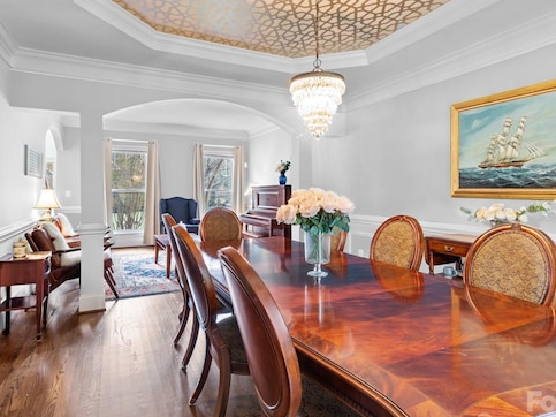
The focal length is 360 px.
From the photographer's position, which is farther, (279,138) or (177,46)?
(279,138)

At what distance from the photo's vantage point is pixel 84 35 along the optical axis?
3.05 m

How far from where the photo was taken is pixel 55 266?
3623 millimetres

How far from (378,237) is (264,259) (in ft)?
2.73

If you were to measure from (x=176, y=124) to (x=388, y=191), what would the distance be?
5.16 m

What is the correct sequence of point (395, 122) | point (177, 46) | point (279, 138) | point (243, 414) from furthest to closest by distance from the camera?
1. point (279, 138)
2. point (395, 122)
3. point (177, 46)
4. point (243, 414)

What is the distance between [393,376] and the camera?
89 centimetres

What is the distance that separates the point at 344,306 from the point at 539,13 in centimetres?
275

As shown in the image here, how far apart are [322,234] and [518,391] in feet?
3.94

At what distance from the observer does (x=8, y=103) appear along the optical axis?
10.9ft

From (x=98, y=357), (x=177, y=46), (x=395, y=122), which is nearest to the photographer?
(x=98, y=357)

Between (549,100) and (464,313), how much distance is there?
91.1 inches

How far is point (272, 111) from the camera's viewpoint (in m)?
4.58

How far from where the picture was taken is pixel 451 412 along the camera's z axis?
2.41 feet

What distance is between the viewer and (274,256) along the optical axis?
2.50 meters

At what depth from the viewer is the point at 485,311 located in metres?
1.36

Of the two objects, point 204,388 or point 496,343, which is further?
point 204,388

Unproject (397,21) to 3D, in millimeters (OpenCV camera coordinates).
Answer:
(1025, -1599, 3122)

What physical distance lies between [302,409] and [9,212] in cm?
359

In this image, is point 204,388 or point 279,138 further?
point 279,138

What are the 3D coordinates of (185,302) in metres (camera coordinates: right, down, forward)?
(-0.71, 0.73, 2.79)

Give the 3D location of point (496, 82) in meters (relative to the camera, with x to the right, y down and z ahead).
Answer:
(1.89, -1.09, 3.15)

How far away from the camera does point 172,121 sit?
737cm
